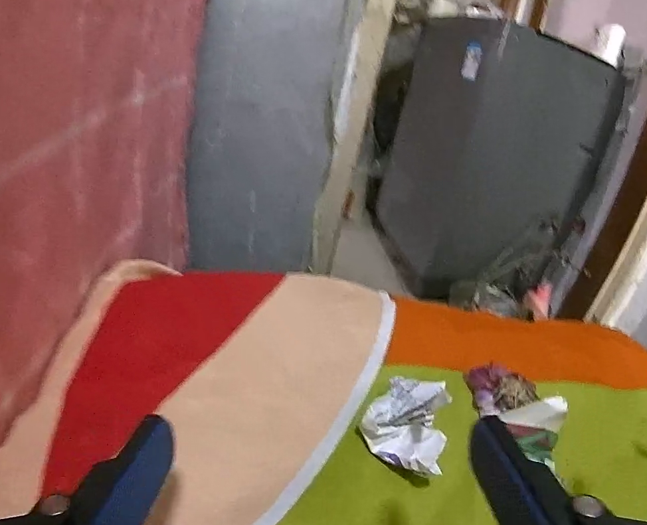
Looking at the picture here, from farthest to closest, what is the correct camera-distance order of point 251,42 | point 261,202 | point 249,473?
point 261,202 → point 251,42 → point 249,473

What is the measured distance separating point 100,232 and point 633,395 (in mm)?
403

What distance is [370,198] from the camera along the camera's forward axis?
158.7 cm

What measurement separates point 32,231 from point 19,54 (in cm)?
8.6

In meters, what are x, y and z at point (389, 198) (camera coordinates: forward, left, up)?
(1.423, -0.233, 0.231)

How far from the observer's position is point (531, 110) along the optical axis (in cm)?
90.8

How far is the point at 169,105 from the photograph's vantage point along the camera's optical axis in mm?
354

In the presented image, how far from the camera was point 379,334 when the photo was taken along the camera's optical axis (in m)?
0.236

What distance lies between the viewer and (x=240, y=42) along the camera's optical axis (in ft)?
1.568

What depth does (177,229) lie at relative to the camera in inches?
18.25

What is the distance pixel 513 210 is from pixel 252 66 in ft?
2.762

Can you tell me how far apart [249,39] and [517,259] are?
0.938 meters

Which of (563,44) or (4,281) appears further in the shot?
(563,44)

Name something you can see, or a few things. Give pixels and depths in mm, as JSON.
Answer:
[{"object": "green scrap", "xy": [539, 430], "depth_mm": 166}, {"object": "purple wrapper", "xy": [505, 393], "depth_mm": 199}, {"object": "white crumpled paper", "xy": [406, 423], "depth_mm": 167}]

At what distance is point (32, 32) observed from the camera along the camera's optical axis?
0.120 metres

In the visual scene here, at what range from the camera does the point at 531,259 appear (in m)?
1.079

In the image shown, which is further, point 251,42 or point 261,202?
point 261,202

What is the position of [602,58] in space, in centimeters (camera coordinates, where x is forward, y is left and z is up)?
(85.2, -78.7, 61.0)
